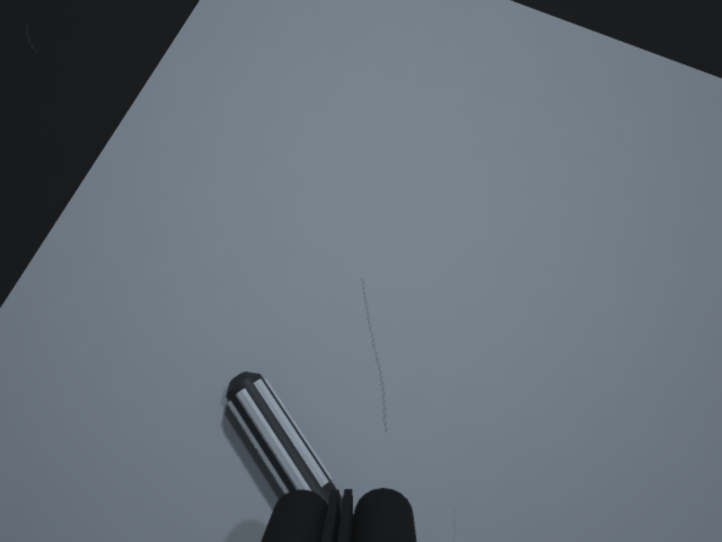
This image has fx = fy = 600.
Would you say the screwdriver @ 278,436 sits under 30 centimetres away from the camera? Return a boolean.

true

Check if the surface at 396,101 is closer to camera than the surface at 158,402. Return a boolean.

false

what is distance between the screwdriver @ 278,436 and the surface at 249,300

4.7 centimetres

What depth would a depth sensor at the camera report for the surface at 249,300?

19.2 centimetres

